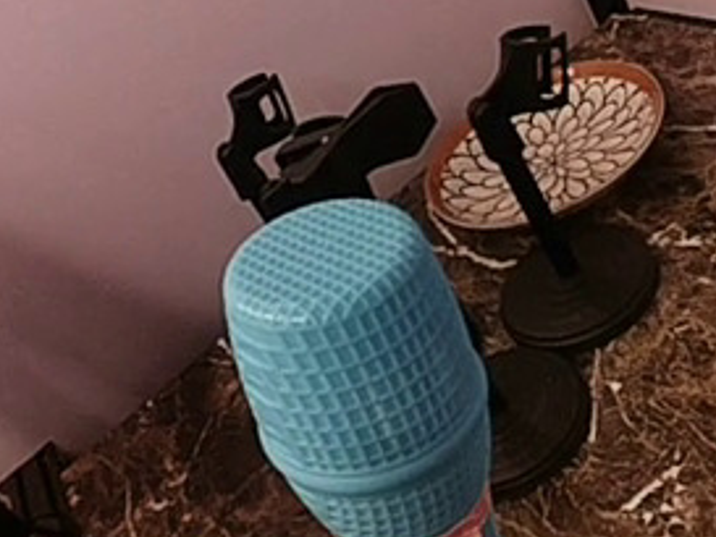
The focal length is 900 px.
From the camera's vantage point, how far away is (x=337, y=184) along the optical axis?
0.421 meters

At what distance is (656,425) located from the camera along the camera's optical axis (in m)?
0.485

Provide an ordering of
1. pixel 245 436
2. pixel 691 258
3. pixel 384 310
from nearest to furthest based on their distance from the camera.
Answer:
pixel 384 310 < pixel 691 258 < pixel 245 436

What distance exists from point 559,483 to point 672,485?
68mm

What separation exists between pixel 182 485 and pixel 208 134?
0.305 m

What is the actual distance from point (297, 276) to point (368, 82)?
708mm

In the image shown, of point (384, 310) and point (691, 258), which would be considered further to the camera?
point (691, 258)

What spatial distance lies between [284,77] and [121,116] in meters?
0.152

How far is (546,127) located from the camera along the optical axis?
0.753m

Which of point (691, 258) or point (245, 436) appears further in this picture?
point (245, 436)

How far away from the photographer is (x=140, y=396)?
2.744 feet

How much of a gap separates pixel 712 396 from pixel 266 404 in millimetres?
391

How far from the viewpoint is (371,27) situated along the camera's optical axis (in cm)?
81.9

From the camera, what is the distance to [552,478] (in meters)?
0.500

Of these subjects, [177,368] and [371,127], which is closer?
[371,127]

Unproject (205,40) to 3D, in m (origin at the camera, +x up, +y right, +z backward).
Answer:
(0.193, -0.135, -0.755)

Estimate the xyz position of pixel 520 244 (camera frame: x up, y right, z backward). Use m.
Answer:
(0.018, 0.123, -0.672)

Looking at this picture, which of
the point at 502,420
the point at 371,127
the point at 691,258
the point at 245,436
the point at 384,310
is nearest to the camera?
the point at 384,310

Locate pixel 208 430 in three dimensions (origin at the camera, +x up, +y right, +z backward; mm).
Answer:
(-129, -119, -702)

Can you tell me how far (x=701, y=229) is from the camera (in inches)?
22.82

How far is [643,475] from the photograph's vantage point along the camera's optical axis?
1.532 feet

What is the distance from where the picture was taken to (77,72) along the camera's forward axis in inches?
28.19

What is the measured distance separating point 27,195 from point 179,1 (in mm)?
208
